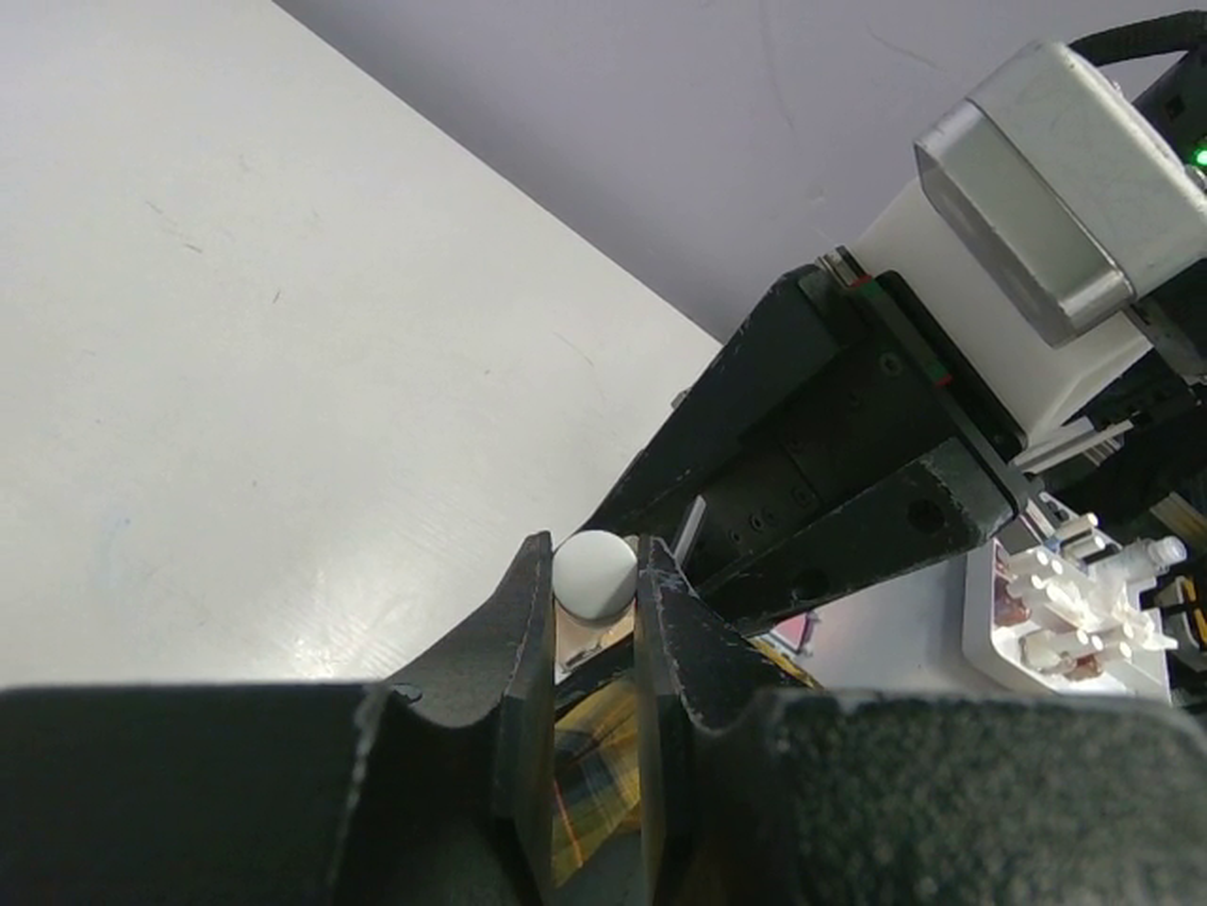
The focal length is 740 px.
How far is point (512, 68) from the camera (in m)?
0.718
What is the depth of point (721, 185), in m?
0.723
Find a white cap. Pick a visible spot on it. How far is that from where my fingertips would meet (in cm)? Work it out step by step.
Where the fingertips would meet: pixel (598, 550), depth ≈ 14.9 cm
White cap: pixel (593, 565), depth ≈ 12.9 cm
Forward = object depth - fingertip depth = 12.9 - 14.9 = -2.0 cm
Right of the fingertips ≈ -0.1 cm
Down from the fingertips ≈ 0.0 cm
Straight-line distance = sqrt(forward^2 + right^2 + down^2) = sqrt((-2.0)^2 + (-0.1)^2 + 0.0^2) = 2.0 cm
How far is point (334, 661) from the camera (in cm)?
47.2
